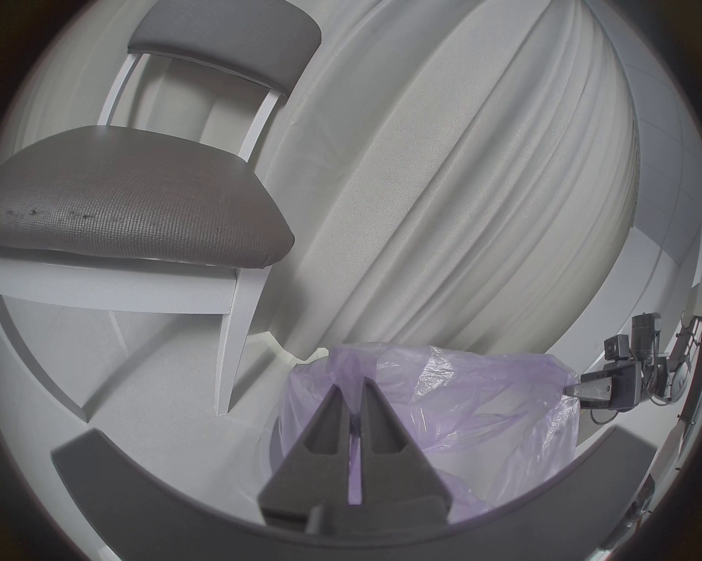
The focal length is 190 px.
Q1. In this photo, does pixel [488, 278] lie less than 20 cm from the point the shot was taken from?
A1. Nope

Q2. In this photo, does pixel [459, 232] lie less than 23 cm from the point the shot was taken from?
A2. Nope

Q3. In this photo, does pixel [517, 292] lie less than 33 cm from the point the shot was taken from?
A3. Nope

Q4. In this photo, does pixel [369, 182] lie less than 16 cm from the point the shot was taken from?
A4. Nope

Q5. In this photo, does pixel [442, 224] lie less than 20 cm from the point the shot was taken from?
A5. Nope

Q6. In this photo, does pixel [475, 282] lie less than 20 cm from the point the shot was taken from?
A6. Nope

